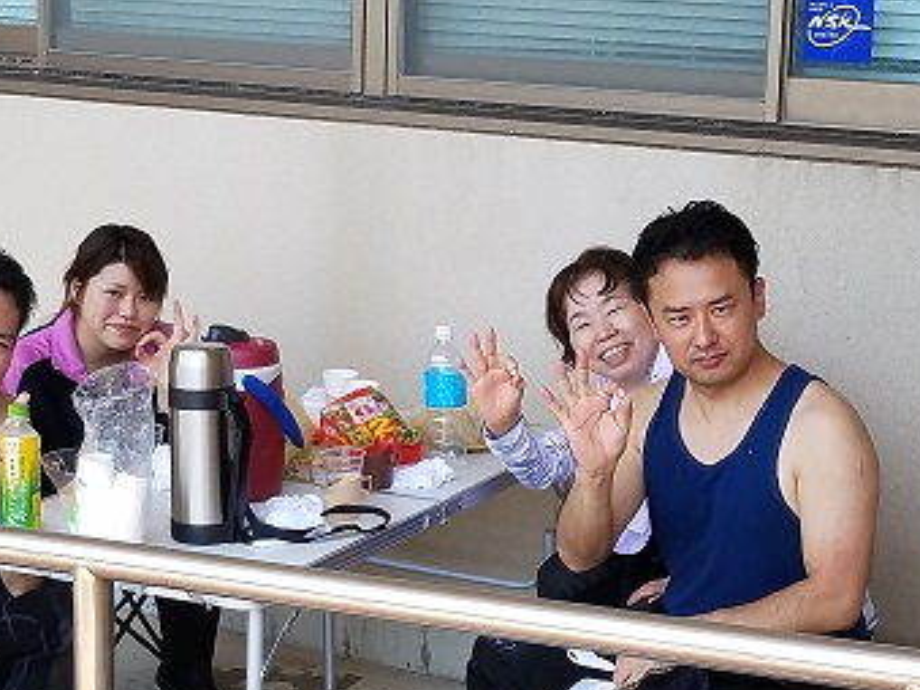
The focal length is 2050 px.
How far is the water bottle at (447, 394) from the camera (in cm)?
382.5
